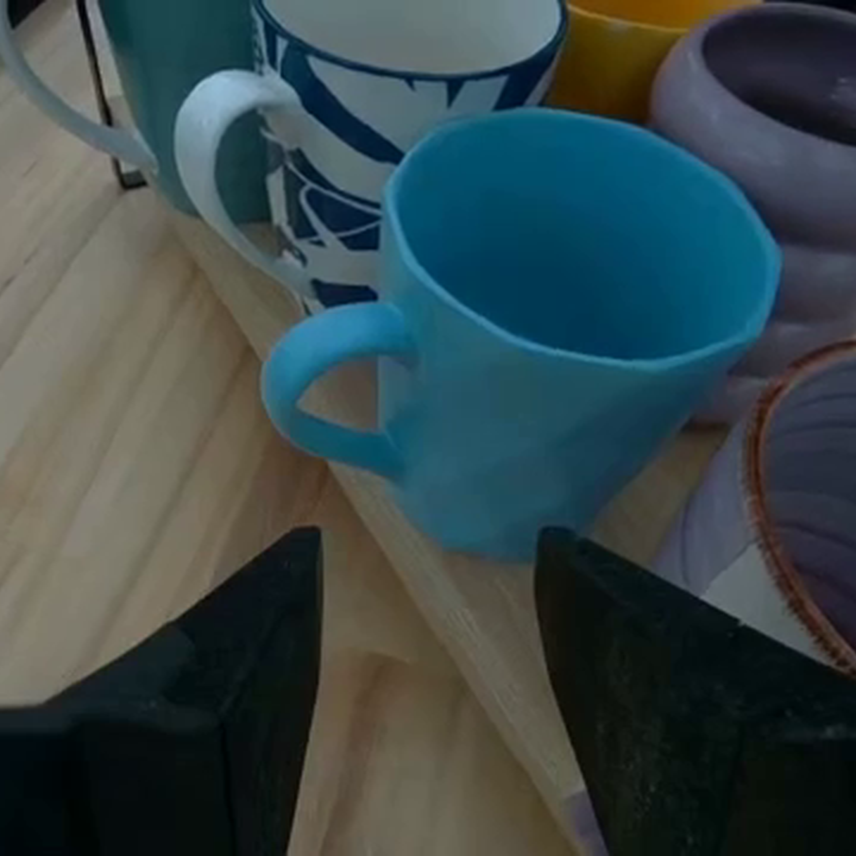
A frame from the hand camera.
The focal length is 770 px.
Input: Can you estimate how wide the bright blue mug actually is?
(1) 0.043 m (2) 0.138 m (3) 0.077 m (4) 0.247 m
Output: 3
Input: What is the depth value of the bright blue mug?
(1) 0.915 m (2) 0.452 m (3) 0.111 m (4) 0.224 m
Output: 4
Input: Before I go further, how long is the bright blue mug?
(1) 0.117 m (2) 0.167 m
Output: 1
